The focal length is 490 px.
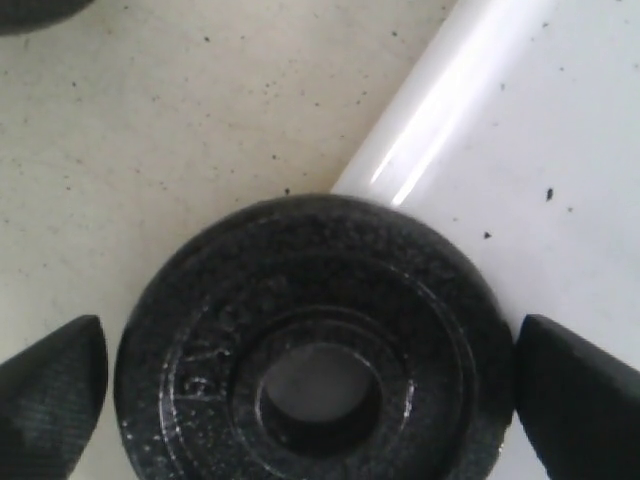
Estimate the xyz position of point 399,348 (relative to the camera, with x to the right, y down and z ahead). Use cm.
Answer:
(1.8, 2.8, 10.9)

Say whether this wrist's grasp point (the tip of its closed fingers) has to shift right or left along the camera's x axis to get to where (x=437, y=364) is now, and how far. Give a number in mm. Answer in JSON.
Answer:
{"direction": "right", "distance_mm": 27}

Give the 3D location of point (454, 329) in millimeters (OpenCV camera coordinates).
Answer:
(30, 24, 107)

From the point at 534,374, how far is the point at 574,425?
0.051ft

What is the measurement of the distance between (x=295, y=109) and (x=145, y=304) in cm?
5.8

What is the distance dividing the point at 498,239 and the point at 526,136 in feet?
0.083

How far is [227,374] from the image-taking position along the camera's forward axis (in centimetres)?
10.8

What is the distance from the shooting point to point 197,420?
0.362ft

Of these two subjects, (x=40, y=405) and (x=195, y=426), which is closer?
(x=40, y=405)

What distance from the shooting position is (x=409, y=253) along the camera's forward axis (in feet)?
0.337

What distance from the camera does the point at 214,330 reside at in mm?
106

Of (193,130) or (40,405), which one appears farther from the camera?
(193,130)

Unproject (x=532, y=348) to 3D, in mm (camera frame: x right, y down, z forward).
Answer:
(49, 29, 113)

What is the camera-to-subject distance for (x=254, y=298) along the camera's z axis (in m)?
0.106

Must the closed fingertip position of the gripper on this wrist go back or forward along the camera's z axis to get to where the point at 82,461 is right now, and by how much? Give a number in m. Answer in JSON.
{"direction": "forward", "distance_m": 0.020}

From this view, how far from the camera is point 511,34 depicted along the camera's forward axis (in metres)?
0.113

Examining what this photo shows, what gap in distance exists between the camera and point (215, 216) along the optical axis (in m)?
0.128

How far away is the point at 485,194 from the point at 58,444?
4.18 inches

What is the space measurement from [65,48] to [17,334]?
0.255ft

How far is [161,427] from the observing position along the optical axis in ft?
0.357

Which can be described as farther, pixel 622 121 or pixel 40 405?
pixel 622 121

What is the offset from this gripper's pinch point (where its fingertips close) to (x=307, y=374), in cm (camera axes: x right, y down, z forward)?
(-0.2, 0.7, 0.3)

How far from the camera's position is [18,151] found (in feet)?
0.425

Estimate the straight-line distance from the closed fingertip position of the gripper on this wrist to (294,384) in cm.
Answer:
1.0

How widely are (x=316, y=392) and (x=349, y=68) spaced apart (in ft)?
0.264
